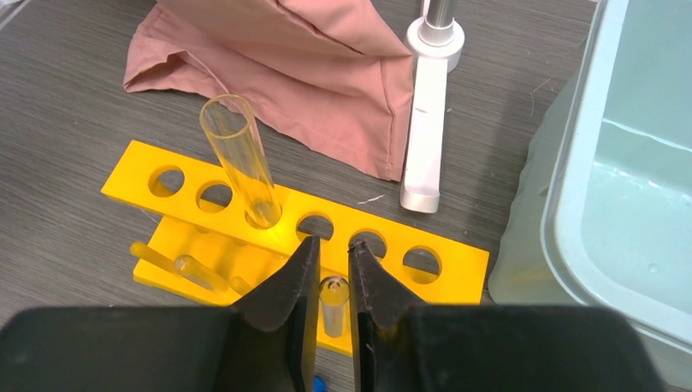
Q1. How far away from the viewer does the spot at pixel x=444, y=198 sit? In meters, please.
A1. Approx. 0.32 meters

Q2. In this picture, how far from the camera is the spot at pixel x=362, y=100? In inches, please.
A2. Approx. 12 inches

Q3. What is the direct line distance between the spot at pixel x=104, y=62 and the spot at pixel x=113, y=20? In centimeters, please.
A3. Approx. 6 centimeters

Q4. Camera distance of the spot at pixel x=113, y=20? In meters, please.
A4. Approx. 0.39 meters

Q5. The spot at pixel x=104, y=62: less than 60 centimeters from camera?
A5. Yes

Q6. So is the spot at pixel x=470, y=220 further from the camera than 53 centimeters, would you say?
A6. No

